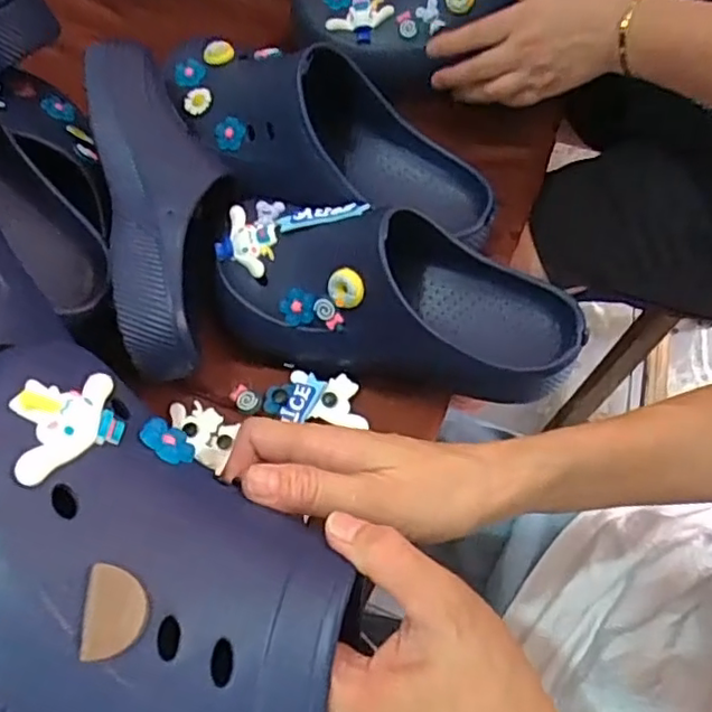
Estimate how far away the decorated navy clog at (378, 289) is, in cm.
45.6
